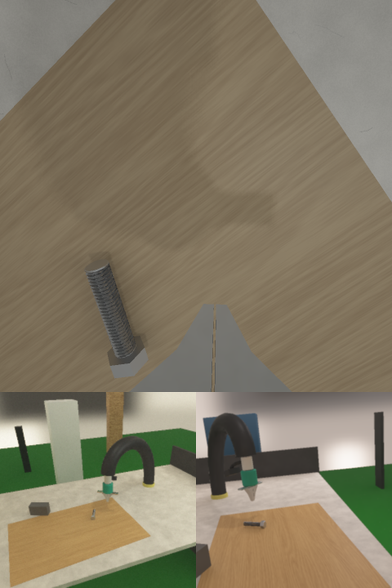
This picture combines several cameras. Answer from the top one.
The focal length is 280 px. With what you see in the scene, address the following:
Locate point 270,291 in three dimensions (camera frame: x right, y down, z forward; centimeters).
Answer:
(5.5, 6.9, 19.9)

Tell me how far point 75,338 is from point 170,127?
18.0 centimetres

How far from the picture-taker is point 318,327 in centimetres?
20.4

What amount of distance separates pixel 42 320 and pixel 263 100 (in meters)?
0.227

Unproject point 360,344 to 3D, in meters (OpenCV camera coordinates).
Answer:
(0.126, 0.113, 0.205)

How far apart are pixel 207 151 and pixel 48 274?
0.147 meters

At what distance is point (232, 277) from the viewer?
0.651 ft

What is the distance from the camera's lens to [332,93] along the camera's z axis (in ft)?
0.521

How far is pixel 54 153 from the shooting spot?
0.184 m

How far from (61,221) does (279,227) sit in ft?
0.486

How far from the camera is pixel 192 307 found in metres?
0.208

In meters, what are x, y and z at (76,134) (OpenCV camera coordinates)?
(-0.074, -0.038, 0.179)

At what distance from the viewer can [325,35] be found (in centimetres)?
15.1

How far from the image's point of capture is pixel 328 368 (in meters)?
0.214

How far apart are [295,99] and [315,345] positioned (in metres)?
0.181

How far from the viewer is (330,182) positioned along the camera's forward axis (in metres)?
0.173

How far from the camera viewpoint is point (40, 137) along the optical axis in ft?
0.596
